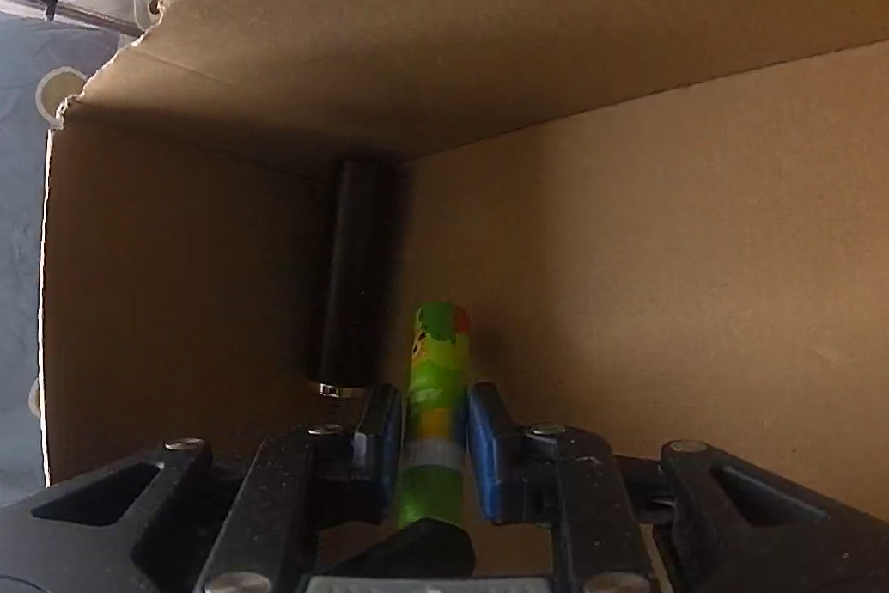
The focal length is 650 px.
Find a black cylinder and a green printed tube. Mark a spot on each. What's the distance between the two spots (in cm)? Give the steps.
Black cylinder: pixel (356, 275), depth ≈ 22.2 cm
Green printed tube: pixel (436, 393), depth ≈ 15.1 cm
Gap in the image plane ≈ 3.7 cm
Depth gap = 22.2 − 15.1 = 7.1 cm
Distance = √(gap in the image plane² + depth gap²) = √(3.7² + 7.1²) = 8.0 cm
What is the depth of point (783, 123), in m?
0.152
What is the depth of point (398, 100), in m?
0.178
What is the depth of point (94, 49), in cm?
121.6
